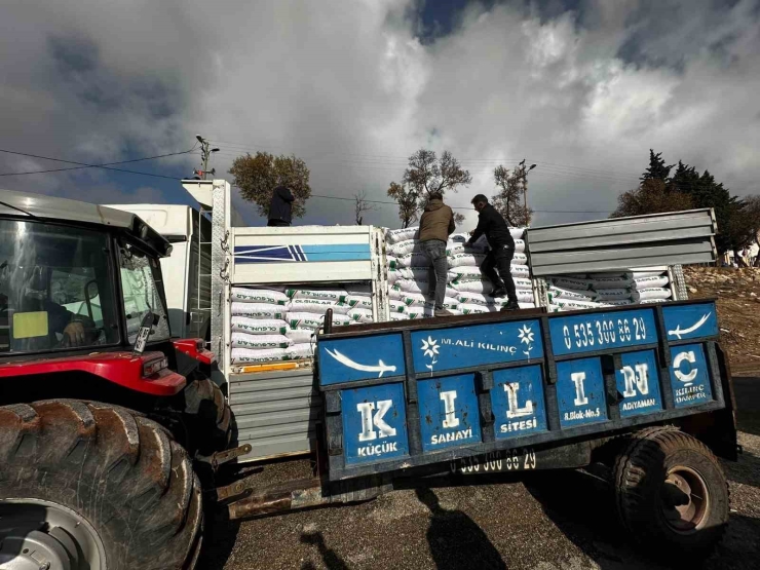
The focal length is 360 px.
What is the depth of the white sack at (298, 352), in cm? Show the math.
Edge pixels: (285, 352), (314, 350)
Physical size ~ 33.1 cm
Size in the image = sqrt((314 - 285)**2 + (352 - 350)**2) = 29 px
Distance = focal length * physical size / size in the image = 360 * 33.1 / 29 = 410.9 cm
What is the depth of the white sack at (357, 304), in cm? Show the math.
Edge pixels: (345, 300), (372, 304)
Physical size ~ 32.9 cm
Size in the image = sqrt((372 - 345)**2 + (304 - 300)**2) = 27 px
Distance = focal length * physical size / size in the image = 360 * 32.9 / 27 = 438.7 cm
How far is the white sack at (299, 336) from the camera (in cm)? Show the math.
Edge pixels: (284, 335), (314, 334)
Physical size ~ 33.6 cm
Size in the image = sqrt((314 - 284)**2 + (335 - 334)**2) = 30 px
Distance = focal length * physical size / size in the image = 360 * 33.6 / 30 = 403.2 cm
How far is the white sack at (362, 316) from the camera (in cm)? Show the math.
Edge pixels: (347, 314), (372, 314)
Physical size ~ 30.2 cm
Size in the image = 372 - 347 = 25 px
Distance = focal length * physical size / size in the image = 360 * 30.2 / 25 = 434.9 cm
